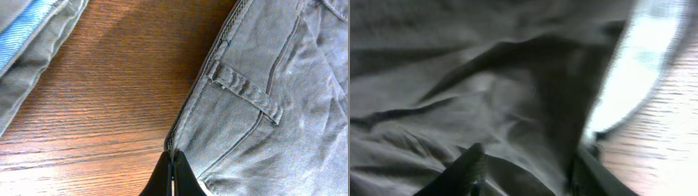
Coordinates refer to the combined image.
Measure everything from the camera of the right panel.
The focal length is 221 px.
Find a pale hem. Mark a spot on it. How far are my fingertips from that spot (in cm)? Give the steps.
Where the fingertips would meet: pixel (524, 153), depth ≈ 9.5 cm
Pale hem: pixel (649, 53), depth ≈ 9.9 cm
Forward = object depth - fingertip depth = 9.9 - 9.5 = 0.4 cm
Right of the fingertips ≈ 5.7 cm
Down from the fingertips ≈ -4.4 cm
Distance = sqrt(forward^2 + right^2 + down^2) = sqrt(0.4^2 + 5.7^2 + (-4.4)^2) = 7.2 cm
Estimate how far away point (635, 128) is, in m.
0.122
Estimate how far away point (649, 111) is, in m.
0.114
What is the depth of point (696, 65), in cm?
9.6
